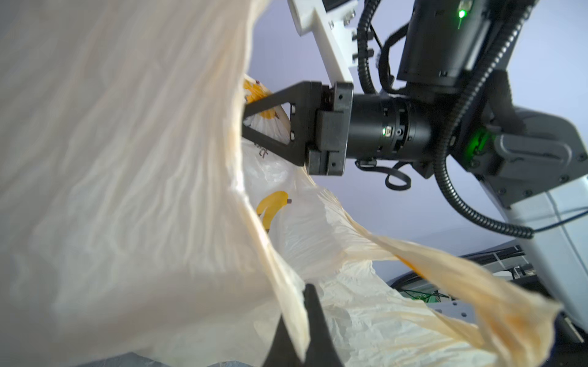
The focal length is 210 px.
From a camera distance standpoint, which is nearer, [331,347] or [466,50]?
[331,347]

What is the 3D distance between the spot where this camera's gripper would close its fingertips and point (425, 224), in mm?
611

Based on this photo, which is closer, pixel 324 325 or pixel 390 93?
pixel 324 325

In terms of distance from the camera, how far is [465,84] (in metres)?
0.15

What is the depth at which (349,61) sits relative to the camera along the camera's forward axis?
0.17 metres

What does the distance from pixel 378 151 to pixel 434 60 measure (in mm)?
71

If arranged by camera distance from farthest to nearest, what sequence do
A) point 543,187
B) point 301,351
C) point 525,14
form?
point 543,187, point 525,14, point 301,351

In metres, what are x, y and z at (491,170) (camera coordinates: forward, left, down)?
(0.155, -0.146, -0.007)

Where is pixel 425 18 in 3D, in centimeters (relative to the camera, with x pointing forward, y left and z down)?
(15.0, -9.3, -11.0)

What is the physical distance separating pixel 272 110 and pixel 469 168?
0.17 m

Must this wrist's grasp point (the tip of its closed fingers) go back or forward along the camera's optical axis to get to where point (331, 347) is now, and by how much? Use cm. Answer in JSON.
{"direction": "back", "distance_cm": 3.3}

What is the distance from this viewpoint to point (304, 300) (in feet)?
0.27

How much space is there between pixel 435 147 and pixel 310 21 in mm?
136

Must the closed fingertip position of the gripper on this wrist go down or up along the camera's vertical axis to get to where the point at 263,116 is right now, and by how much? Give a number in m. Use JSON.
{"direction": "up", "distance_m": 0.105}

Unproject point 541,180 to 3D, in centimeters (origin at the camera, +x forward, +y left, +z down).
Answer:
(14.8, -17.5, 0.0)

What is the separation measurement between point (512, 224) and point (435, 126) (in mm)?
94

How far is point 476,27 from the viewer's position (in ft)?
0.45

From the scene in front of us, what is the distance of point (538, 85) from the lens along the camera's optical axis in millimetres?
404

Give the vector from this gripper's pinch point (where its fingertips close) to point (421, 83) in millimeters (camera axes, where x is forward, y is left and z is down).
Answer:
(67, -97, -122)

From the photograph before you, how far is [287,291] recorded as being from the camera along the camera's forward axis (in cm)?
8.0

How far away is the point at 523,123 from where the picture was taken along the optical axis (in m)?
0.14

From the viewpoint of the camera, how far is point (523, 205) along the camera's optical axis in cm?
15.8

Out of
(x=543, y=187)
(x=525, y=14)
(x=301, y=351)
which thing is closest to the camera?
(x=301, y=351)

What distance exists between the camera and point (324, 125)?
0.15 m

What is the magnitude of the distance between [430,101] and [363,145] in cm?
6.2

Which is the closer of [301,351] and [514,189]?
[301,351]

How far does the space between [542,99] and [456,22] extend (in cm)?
46.8
